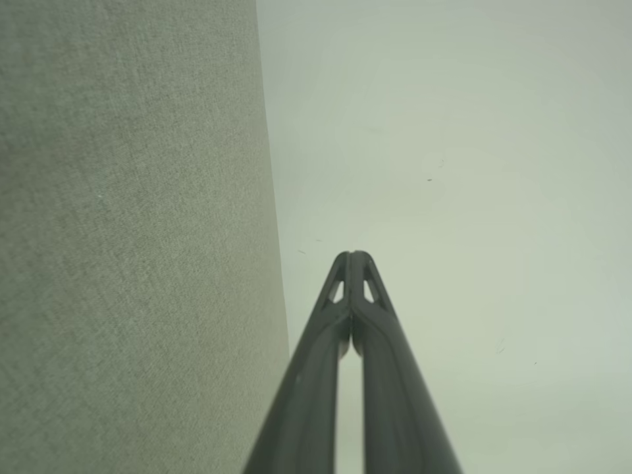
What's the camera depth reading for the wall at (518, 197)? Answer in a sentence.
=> The wall at (518, 197) is at a depth of 53.1 centimetres.
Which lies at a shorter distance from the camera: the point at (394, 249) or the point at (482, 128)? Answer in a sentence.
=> In the comparison between the point at (394, 249) and the point at (482, 128), the closer to the camera is the point at (482, 128).
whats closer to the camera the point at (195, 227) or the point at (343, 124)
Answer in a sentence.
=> Comparing the point at (195, 227) with the point at (343, 124), the nearer to the camera is the point at (195, 227).
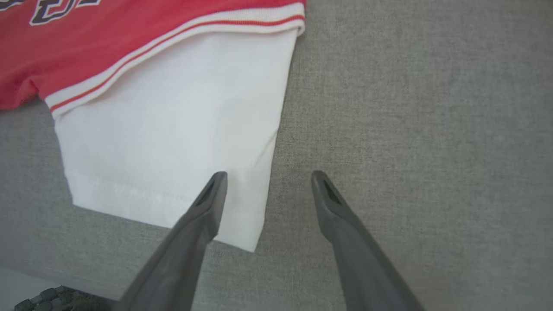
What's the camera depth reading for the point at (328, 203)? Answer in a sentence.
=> The point at (328, 203) is at a depth of 8.6 centimetres.
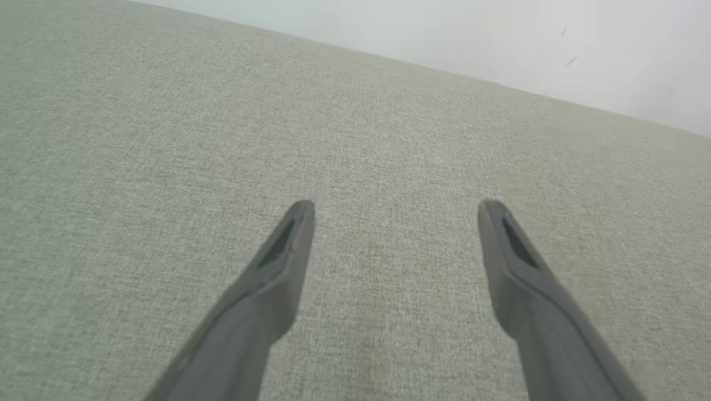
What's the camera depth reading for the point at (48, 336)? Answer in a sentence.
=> The point at (48, 336) is at a depth of 15.1 centimetres.
